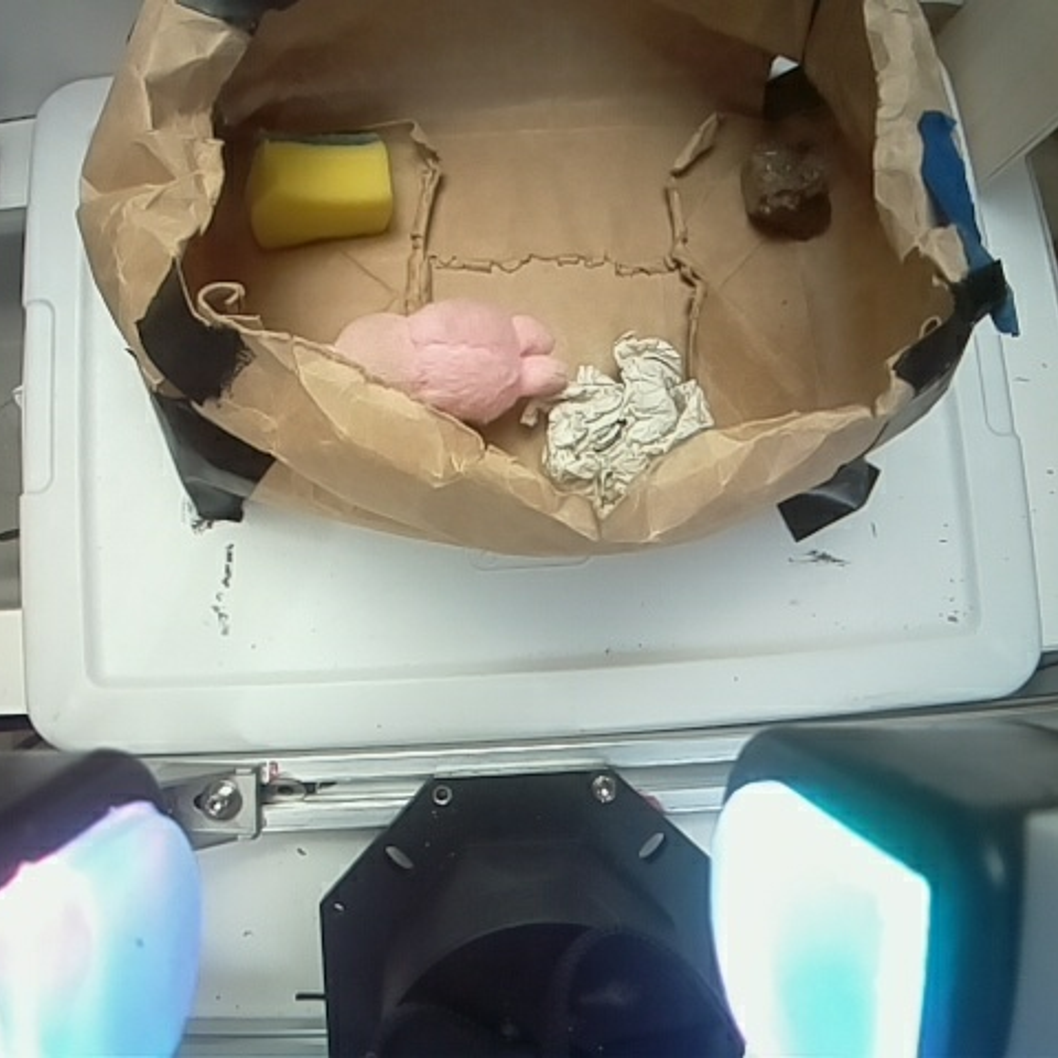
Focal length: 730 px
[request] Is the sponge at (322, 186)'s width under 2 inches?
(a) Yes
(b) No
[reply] (a)
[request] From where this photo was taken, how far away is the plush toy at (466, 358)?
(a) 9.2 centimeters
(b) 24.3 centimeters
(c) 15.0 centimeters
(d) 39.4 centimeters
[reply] (b)
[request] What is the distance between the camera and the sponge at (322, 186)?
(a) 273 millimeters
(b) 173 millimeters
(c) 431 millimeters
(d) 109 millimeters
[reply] (a)
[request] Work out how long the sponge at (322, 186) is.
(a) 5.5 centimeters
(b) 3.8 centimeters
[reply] (a)
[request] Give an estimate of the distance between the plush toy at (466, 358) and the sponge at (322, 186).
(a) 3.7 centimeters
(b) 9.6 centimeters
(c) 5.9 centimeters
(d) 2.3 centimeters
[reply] (b)
